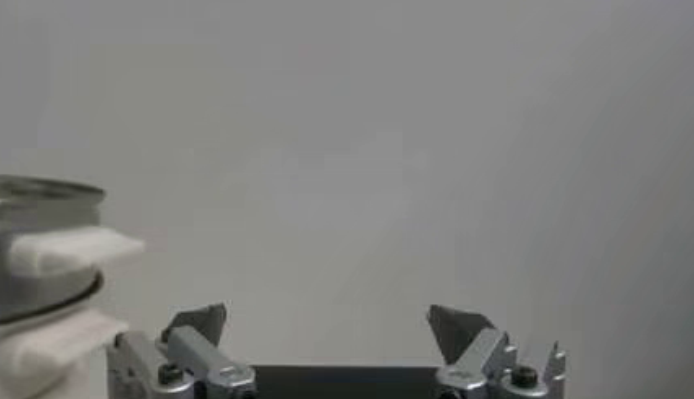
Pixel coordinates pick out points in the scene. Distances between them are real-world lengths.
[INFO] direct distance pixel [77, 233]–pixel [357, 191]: 0.374 metres
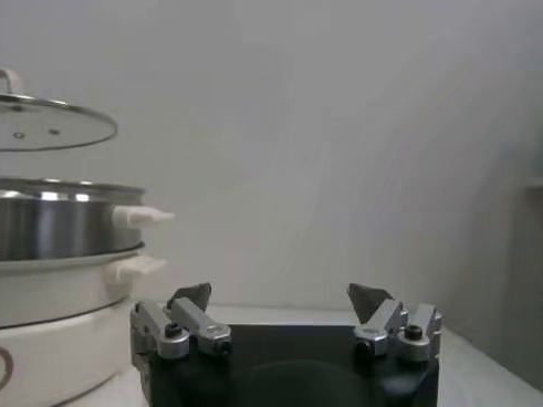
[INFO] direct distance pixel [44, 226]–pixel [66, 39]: 0.557 metres
